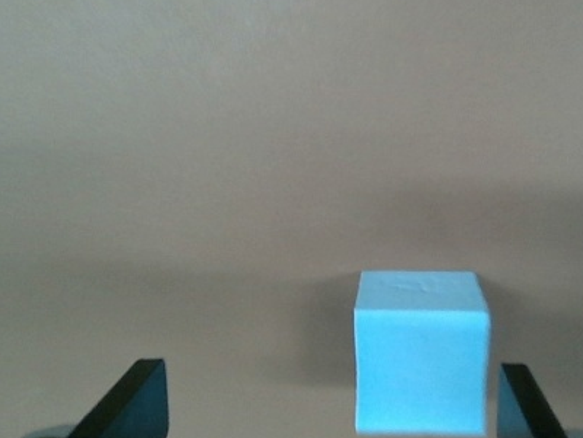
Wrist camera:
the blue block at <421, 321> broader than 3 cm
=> Yes
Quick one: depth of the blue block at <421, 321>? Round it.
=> ~10 in
